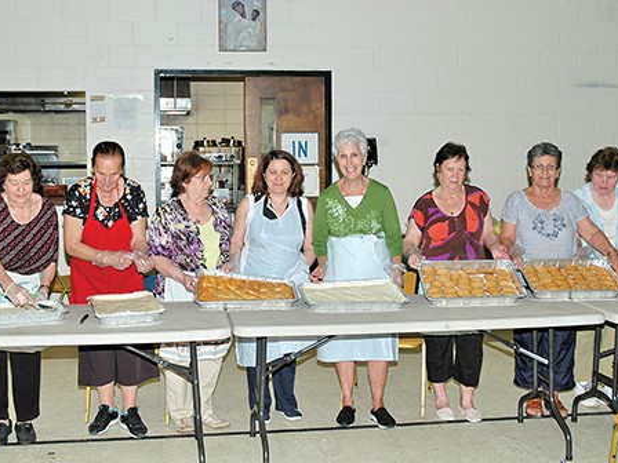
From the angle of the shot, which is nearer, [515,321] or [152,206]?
[515,321]

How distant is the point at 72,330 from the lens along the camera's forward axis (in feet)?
10.5

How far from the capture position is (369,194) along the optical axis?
4195 millimetres

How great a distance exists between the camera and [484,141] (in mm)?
7353

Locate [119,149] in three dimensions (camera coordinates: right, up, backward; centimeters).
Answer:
(-89, 39, -395)

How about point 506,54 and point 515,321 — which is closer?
point 515,321

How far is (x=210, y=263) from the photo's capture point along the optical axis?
4.09m

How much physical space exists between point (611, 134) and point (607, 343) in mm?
3170

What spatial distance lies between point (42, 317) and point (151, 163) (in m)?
3.74

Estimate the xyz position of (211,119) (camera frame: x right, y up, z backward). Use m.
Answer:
(-1.10, 1.28, -9.56)

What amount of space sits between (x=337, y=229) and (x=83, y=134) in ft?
12.2

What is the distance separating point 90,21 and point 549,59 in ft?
12.8

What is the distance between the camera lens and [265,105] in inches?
283

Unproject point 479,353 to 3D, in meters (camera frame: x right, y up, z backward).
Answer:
(0.87, -0.63, -4.34)

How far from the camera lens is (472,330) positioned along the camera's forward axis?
347 centimetres

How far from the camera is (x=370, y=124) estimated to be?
7.21 m

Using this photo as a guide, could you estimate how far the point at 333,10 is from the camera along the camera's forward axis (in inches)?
278

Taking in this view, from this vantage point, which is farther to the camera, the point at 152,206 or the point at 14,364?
the point at 152,206

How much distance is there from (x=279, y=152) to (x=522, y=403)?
178 cm

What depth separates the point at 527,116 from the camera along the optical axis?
739 cm

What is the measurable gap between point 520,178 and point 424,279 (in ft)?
12.7
